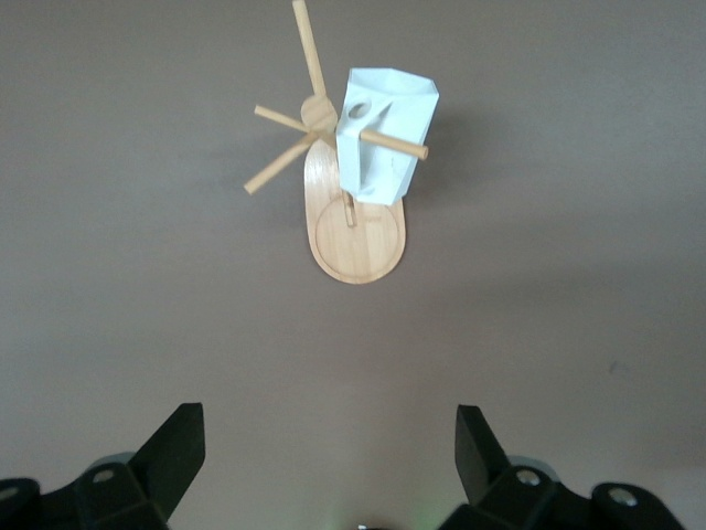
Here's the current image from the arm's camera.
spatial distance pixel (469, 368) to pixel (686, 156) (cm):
41
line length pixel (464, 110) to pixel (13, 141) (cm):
65
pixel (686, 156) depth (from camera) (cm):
57
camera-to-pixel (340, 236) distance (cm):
61
